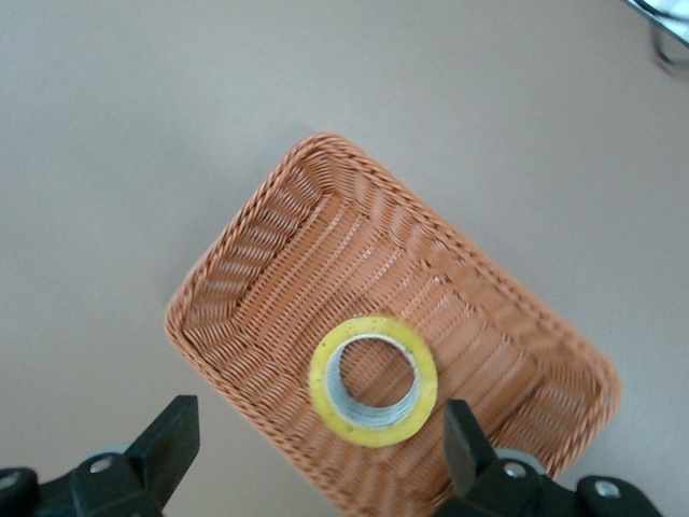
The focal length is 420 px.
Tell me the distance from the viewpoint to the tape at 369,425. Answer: About 36.5 cm
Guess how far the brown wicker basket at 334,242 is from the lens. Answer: About 41.7 cm
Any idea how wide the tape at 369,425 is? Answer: About 11.2 cm
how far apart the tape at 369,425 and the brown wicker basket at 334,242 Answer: About 17.4 cm
